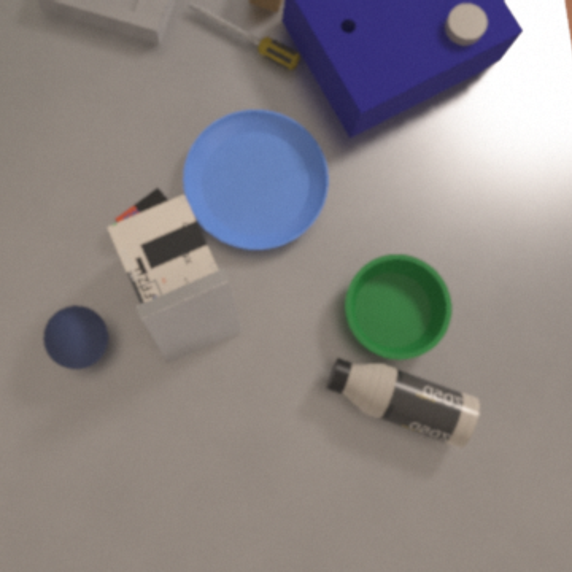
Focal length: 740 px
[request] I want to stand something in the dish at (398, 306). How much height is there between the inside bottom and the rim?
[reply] roughly 2.4 cm
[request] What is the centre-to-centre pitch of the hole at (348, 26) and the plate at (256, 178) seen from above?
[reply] roughly 15.5 cm
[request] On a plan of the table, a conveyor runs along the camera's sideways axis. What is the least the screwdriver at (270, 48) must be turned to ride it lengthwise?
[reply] roughly 30 degrees
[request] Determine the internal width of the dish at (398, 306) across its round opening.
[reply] roughly 8.6 cm
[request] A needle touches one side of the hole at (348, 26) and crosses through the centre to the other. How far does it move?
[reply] roughly 1.4 cm
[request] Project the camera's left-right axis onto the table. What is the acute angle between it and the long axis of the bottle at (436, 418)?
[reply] roughly 19 degrees
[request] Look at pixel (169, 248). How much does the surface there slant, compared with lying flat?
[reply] roughly 0 degrees
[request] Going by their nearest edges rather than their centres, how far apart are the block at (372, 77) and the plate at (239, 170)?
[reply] roughly 3.5 cm
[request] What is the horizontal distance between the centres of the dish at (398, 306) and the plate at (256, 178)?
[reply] roughly 17.7 cm
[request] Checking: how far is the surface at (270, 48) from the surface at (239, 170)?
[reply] roughly 12.4 cm
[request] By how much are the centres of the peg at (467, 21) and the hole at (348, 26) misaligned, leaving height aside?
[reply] roughly 10.6 cm
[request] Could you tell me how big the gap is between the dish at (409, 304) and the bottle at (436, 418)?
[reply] roughly 0.6 cm
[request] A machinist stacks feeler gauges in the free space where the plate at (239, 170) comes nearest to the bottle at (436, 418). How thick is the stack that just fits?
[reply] roughly 11.5 cm
